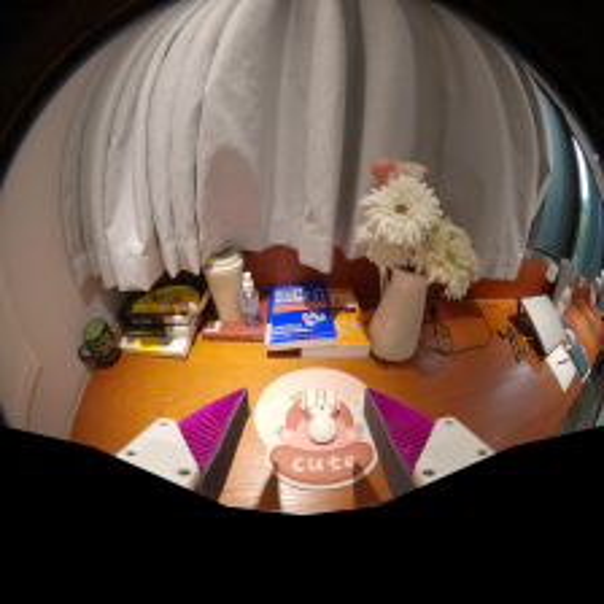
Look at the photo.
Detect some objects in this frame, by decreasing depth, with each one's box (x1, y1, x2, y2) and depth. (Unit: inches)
black cable: [421, 294, 493, 356]; 22.5 in
blue book: [264, 280, 337, 351]; 20.9 in
stacked book: [200, 299, 270, 342]; 20.6 in
stacked book: [264, 280, 369, 359]; 19.8 in
clear plastic bottle: [243, 272, 262, 326]; 19.1 in
stacked book: [116, 275, 210, 359]; 18.9 in
white flower vase: [367, 270, 429, 361]; 17.7 in
white flower: [367, 240, 413, 267]; 14.0 in
white computer mouse: [307, 415, 337, 445]; 13.1 in
white flower: [426, 218, 480, 299]; 12.1 in
white flower: [356, 175, 442, 248]; 11.4 in

